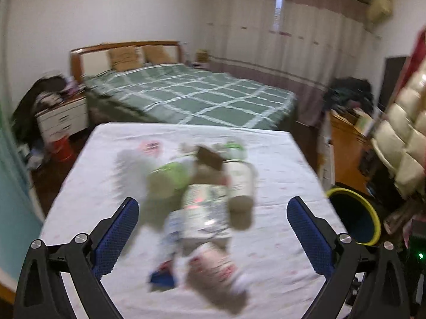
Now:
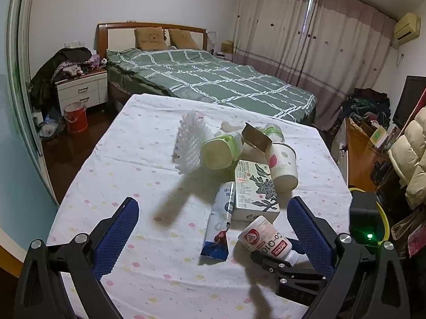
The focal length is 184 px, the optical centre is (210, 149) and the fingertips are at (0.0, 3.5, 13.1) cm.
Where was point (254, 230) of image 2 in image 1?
[198, 258]
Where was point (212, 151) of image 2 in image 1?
[155, 182]
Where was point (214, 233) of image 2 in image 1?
[161, 262]
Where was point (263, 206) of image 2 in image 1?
[209, 234]
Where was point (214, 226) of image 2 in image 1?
[161, 255]
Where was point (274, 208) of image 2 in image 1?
[224, 233]
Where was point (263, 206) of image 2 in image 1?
[211, 233]
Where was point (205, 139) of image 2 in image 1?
[150, 170]
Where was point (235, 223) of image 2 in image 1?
[185, 250]
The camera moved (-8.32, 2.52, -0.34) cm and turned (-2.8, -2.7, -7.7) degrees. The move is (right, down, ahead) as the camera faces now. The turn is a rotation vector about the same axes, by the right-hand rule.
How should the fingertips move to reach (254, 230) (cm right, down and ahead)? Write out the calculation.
Match in image 1: (198, 258)
Lens distortion: too large to triangulate
Depth by eye ~ 20.5 cm
Right of the camera ~ 5.4 cm
Down from the camera ~ 9.8 cm
Offset = (right, down, depth) - fingertips = (5.4, 9.8, 20.5) - (0.0, 3.5, 13.1) = (5.4, 6.3, 7.4) cm
If I closed now, would that point be between the fingertips? no
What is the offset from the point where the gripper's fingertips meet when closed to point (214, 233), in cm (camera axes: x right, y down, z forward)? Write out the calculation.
Match in image 1: (161, 262)
Lens distortion: too large to triangulate
Depth by eye ~ 21.7 cm
Right of the camera ~ 0.5 cm
Down from the camera ~ 10.6 cm
Offset = (right, down, depth) - fingertips = (0.5, 10.6, 21.7) - (0.0, 3.5, 13.1) = (0.5, 7.1, 8.6) cm
If I closed now, would that point be between the fingertips? no
